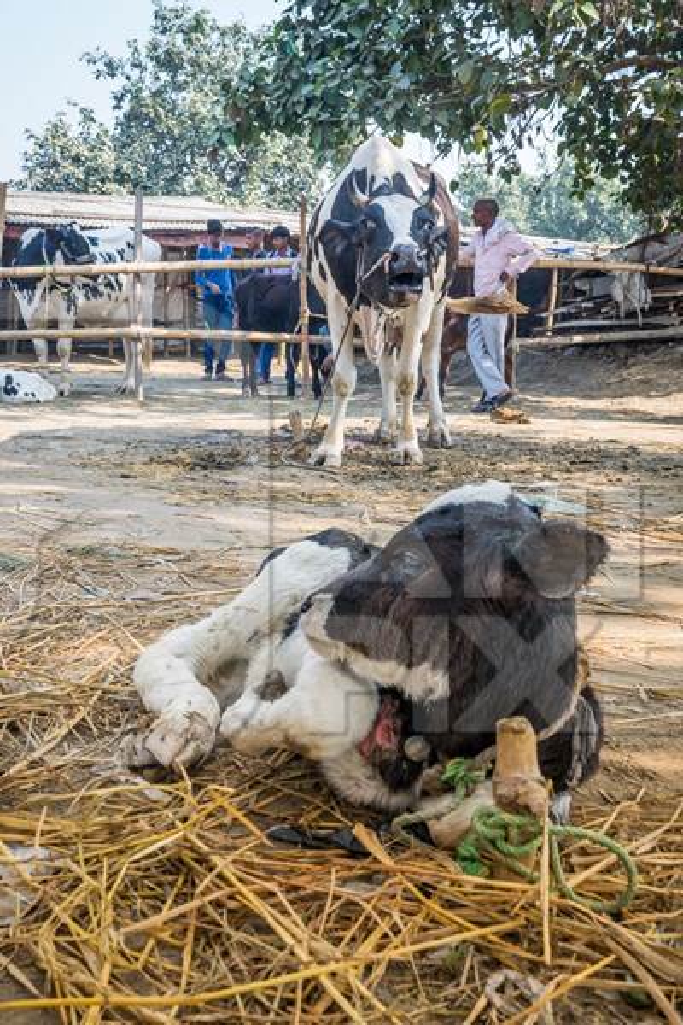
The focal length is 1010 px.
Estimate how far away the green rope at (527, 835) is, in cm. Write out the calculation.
Edges: (465, 835), (637, 887)
True span ≈ 30.7 cm
Apparent span = √((637 − 465)² + (887 − 835)²) = 180 px
Distance = focal length × true span ÷ apparent span = 1010 × 30.7 ÷ 180 = 172.3 cm
